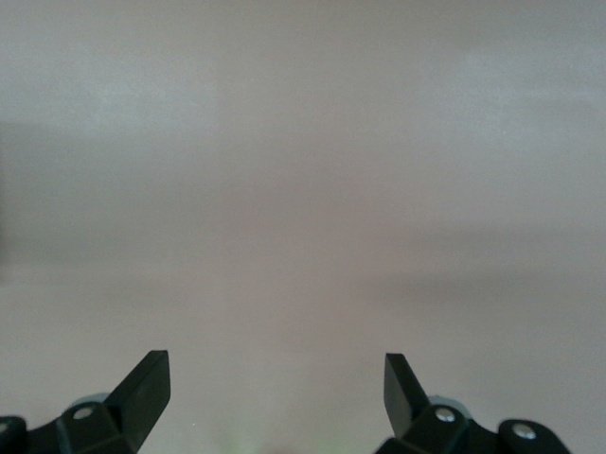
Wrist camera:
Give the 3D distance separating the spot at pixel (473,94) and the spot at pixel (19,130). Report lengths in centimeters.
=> 66.9 centimeters
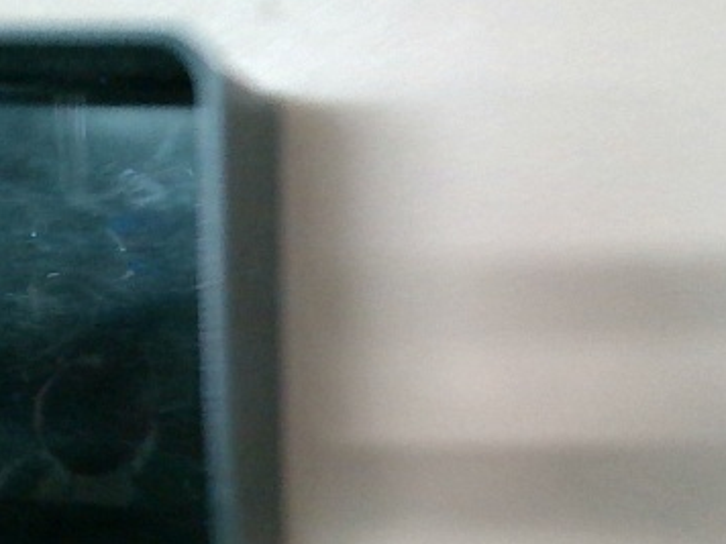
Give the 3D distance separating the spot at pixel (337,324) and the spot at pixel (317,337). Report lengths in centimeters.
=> 1.0 centimeters
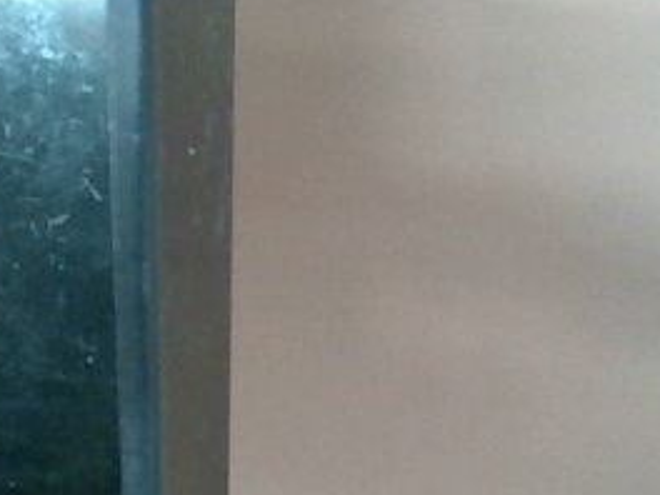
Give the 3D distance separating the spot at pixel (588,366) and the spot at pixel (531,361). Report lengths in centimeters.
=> 1.8 centimeters
